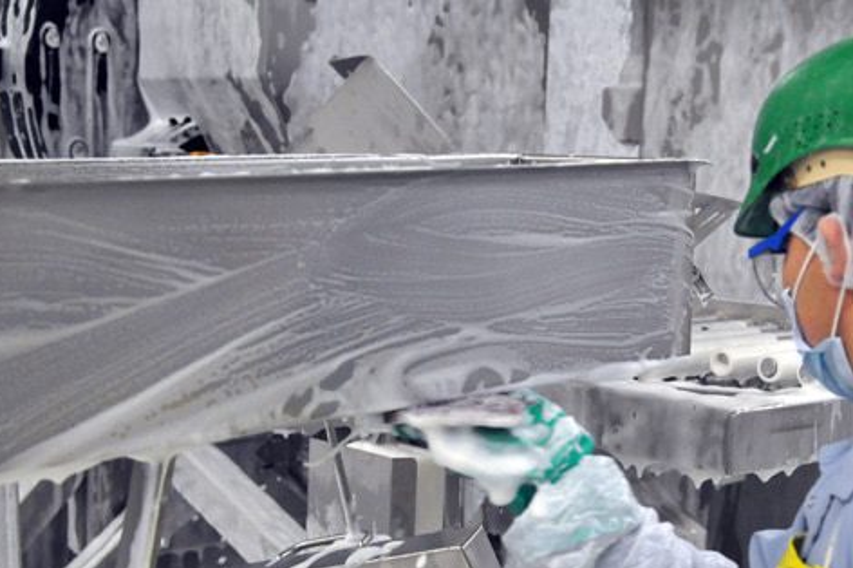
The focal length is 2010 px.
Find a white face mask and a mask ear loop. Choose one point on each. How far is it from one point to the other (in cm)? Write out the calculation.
White face mask: pixel (828, 350), depth: about 182.8 cm
Mask ear loop: pixel (843, 283), depth: about 179.3 cm
Difference in the image plane: about 6.0 cm
Depth difference = 182.8 - 179.3 = 3.5 cm
Total distance = sqrt(difference in the image plane^2 + depth difference^2) = sqrt(6.0^2 + 3.5^2) = 6.9 cm
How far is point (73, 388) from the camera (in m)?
1.608
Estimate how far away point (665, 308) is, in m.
2.002
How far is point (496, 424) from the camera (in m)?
1.851
